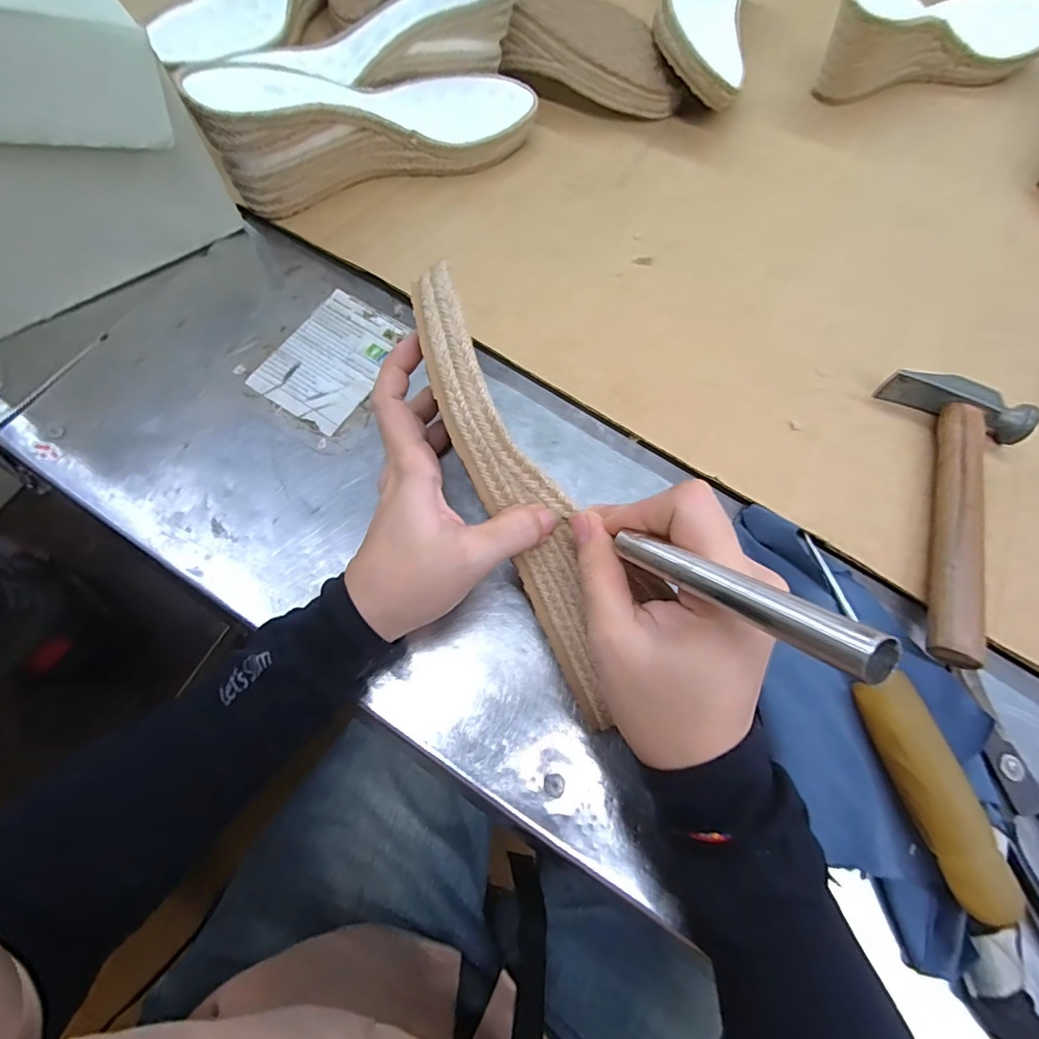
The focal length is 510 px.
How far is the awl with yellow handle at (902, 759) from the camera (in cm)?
25.5
